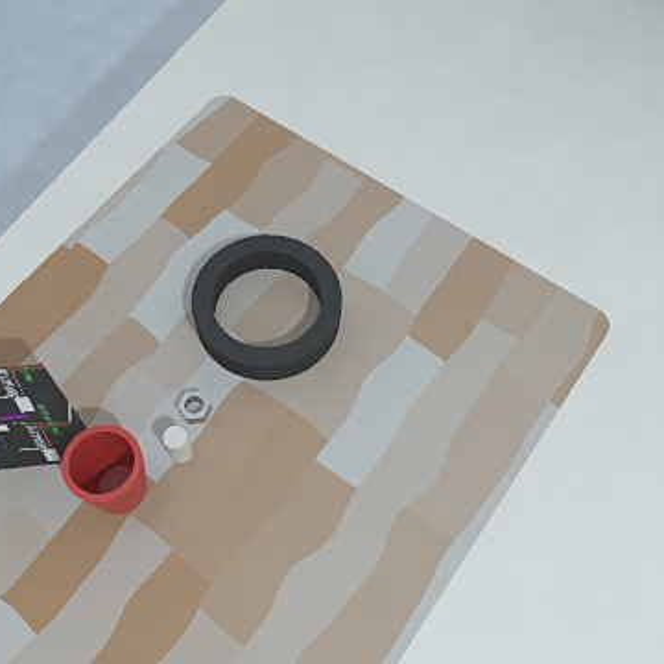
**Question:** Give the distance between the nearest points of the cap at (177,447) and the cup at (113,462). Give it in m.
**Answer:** 0.016

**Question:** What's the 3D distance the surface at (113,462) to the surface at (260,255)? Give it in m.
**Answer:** 0.177

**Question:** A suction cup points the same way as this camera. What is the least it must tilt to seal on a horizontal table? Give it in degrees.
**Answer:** 27

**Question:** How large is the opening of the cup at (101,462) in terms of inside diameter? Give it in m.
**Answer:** 0.038

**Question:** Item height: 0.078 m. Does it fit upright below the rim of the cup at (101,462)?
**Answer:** No.

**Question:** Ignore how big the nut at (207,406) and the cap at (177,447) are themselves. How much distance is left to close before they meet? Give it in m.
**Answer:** 0.012

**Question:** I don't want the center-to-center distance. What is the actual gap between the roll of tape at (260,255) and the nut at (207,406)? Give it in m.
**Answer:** 0.025

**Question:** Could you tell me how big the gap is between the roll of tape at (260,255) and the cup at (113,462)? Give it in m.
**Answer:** 0.085

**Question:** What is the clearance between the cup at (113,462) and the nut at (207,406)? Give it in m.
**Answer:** 0.041

